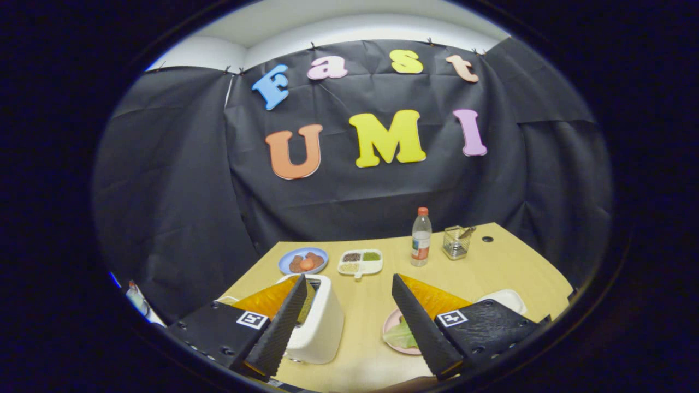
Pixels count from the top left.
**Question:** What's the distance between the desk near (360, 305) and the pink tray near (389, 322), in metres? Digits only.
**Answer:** 0.119

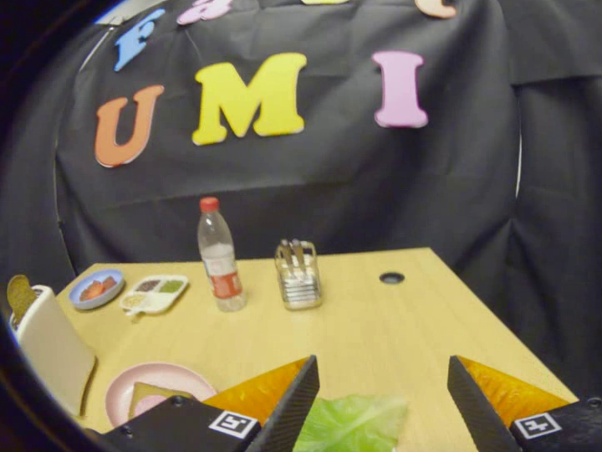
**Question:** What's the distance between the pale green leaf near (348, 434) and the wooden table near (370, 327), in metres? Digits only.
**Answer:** 0.219

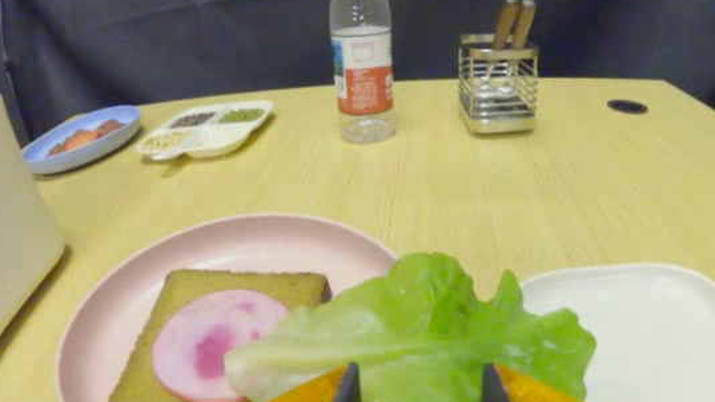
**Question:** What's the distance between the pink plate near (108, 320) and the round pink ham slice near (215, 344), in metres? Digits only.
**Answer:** 0.092

